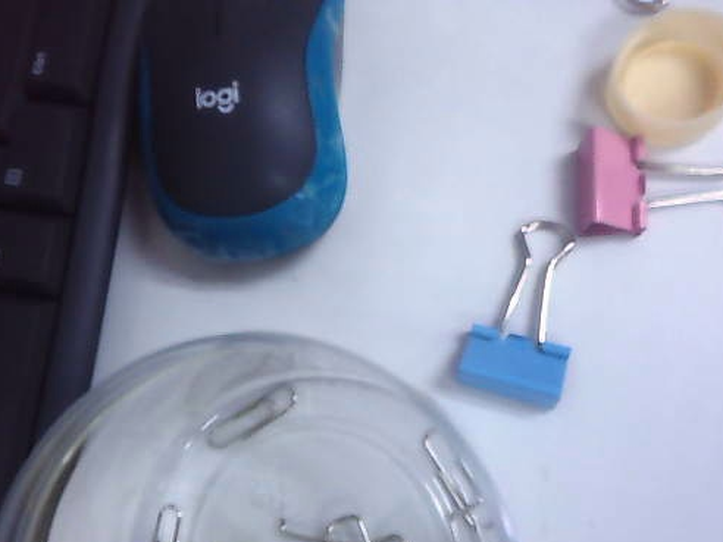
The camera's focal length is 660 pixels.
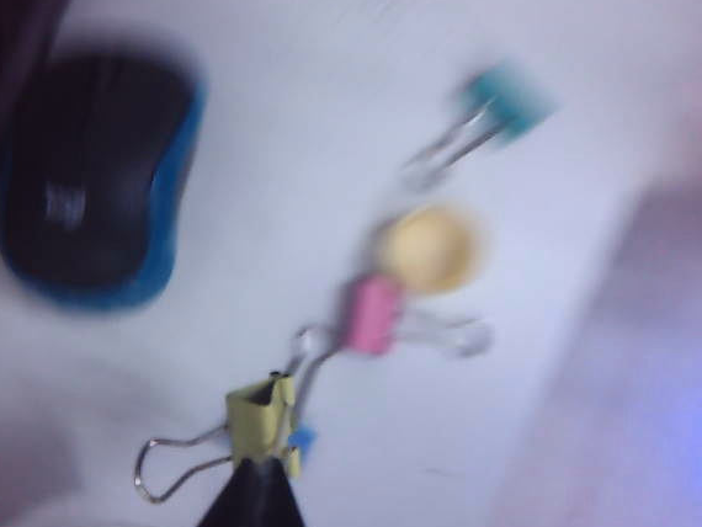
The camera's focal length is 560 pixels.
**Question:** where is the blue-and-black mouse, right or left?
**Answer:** left

